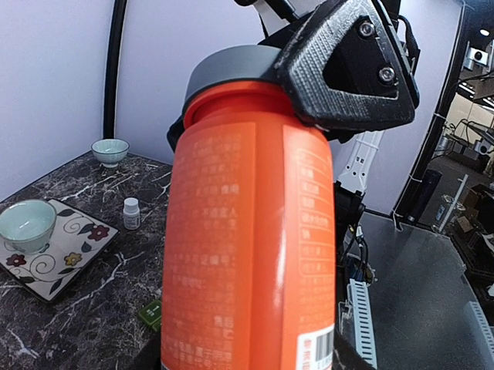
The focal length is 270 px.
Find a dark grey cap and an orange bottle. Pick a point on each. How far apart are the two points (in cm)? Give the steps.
Dark grey cap: at (248, 62), depth ~ 7.3 cm
Orange bottle: at (249, 277), depth ~ 5.9 cm
Gap across the image ~ 5.8 cm
Depth gap = 7.3 - 5.9 = 1.4 cm
Total distance = sqrt(gap across the image**2 + depth gap**2) = sqrt(5.8**2 + 1.4**2) = 6.0 cm
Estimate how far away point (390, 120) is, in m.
0.090
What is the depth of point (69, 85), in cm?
62.2
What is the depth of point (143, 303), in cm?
36.4
